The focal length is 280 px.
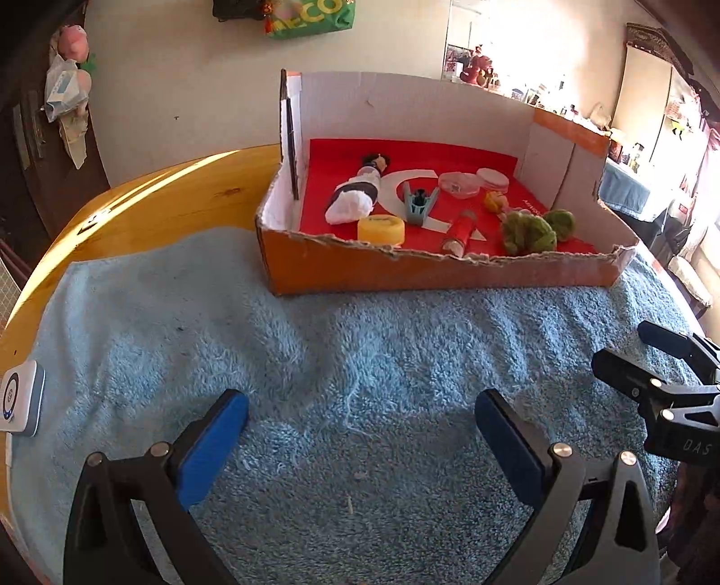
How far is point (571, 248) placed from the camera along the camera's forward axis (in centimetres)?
18.1

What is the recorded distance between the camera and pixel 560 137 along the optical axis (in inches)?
7.52

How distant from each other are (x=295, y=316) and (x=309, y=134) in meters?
0.215

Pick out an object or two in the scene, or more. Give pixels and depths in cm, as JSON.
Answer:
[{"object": "cardboard box", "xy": [441, 270], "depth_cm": 12.2}]

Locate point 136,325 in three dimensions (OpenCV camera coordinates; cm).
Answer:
(-13.6, 0.8, 12.7)

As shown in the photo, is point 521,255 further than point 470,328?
Yes

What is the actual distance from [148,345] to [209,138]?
4.241ft

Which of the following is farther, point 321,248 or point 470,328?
point 470,328

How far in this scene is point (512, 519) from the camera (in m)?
0.077

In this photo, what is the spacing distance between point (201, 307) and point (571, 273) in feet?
0.757

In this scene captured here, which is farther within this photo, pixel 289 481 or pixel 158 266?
pixel 158 266

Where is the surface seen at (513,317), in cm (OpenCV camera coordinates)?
(9.0, 0.3, 14.5)

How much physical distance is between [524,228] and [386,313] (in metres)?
0.115

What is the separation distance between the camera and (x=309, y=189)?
224 millimetres

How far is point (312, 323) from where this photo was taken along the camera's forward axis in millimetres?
134

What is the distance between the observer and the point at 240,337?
12.7cm

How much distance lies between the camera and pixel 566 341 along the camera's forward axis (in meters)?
0.134

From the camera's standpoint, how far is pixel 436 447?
0.330ft
